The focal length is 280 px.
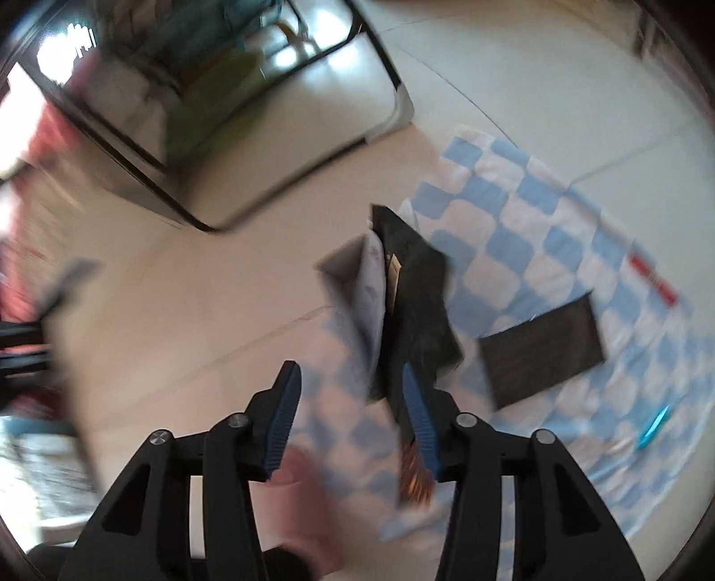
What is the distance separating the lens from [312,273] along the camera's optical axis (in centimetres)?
37.4

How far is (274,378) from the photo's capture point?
0.370 m

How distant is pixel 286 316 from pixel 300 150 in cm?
28.6

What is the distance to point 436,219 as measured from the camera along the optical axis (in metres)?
0.330

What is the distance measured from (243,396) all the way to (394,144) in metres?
0.450

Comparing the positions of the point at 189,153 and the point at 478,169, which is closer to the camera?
the point at 478,169

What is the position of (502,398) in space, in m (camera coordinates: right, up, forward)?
(0.175, -0.116, 0.273)

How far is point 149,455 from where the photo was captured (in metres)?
0.053

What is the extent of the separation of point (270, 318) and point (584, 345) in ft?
1.411

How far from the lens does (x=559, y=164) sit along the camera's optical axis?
281 millimetres

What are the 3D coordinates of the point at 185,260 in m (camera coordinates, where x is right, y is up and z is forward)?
(-0.335, 0.079, 0.473)

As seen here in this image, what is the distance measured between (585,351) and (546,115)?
14.73 inches

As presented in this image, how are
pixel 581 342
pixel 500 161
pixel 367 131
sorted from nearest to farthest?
1. pixel 581 342
2. pixel 500 161
3. pixel 367 131

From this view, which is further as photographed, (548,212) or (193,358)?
(193,358)

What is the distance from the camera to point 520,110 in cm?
30.8

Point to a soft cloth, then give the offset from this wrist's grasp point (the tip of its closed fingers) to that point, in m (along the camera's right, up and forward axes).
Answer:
[559,233], offset (0.265, 0.123, 0.145)

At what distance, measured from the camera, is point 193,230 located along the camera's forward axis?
479 millimetres

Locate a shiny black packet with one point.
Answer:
(419, 308)

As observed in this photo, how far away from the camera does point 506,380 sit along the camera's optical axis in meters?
0.275

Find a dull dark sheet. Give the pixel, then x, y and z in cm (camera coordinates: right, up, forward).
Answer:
[543, 353], at (22.5, -6.3, 26.4)
